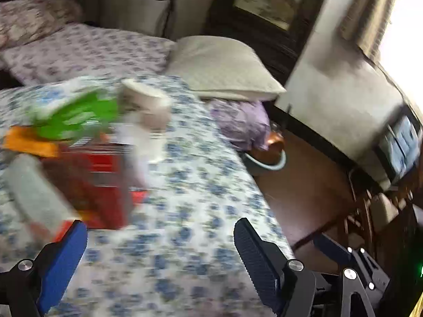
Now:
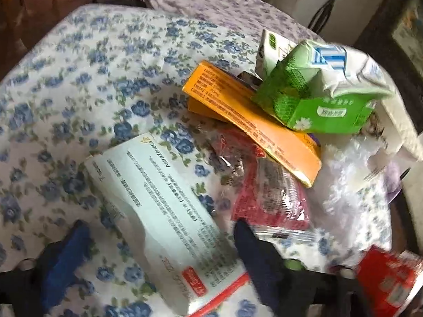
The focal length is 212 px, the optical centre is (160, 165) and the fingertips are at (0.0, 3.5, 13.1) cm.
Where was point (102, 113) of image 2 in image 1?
out of view
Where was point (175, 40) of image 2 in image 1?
[17, 110]
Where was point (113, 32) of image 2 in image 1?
out of view
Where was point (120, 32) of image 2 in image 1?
out of view
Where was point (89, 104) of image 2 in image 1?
out of view
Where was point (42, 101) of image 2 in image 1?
out of view
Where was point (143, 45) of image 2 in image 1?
out of view
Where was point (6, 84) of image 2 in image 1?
out of view
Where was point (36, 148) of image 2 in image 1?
out of view
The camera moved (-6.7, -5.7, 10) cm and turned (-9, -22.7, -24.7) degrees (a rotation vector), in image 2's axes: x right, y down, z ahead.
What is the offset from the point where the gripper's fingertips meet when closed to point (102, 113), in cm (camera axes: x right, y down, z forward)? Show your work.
Same point in image 1: out of view, so can't triangulate
Estimated depth ≈ 15.5 cm
Right of the camera ≈ -4.5 cm
Down from the camera ≈ -4.0 cm
From the fingertips = (right, down, depth) − fingertips = (-4.5, -4.0, 15.5) − (0.0, 3.5, 13.1) = (-4.5, -7.5, 2.4) cm
Between the fingers? no
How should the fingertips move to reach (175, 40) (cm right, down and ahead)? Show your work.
Same point in image 1: (17, 110)
Lens distortion: too large to triangulate
Estimated depth ≈ 20.8 cm
Right of the camera ≈ 1.7 cm
Down from the camera ≈ -14.1 cm
From the fingertips = (right, down, depth) − fingertips = (1.7, -14.1, 20.8) − (0.0, 3.5, 13.1) = (1.7, -17.6, 7.7) cm
Between the fingers? no
